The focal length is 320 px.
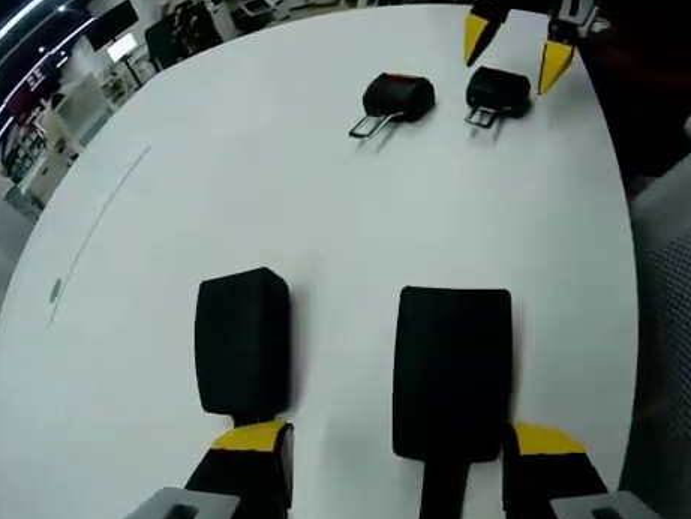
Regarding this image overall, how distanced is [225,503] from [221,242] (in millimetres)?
197

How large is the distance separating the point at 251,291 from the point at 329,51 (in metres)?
0.370

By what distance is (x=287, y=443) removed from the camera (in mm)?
97

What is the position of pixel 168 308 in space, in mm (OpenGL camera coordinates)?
(-137, -35, -216)

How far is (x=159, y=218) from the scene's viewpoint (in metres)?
0.279

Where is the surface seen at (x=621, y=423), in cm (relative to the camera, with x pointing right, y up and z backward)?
(13.3, -8.2, -9.7)

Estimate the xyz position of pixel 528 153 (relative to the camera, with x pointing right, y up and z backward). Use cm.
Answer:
(12.9, 7.9, -19.3)

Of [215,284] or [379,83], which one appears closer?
[215,284]

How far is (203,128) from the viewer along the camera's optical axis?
13.83 inches

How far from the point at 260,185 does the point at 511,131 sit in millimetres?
205

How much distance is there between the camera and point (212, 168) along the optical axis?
29.0 cm

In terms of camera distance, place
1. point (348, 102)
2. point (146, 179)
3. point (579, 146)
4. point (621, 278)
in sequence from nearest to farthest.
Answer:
1. point (621, 278)
2. point (579, 146)
3. point (348, 102)
4. point (146, 179)

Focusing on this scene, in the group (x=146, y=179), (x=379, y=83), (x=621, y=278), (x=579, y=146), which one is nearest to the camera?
(x=621, y=278)

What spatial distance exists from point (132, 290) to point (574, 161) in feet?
1.237

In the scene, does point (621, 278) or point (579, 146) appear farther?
point (579, 146)

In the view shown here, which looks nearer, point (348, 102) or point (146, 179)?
point (348, 102)

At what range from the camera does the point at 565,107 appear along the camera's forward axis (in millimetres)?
210

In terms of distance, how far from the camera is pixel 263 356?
0.483ft

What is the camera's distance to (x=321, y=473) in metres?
0.133

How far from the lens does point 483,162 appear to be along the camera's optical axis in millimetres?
200

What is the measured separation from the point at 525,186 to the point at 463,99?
4.47 inches

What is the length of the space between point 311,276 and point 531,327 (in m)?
0.128

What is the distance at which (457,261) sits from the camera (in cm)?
16.9
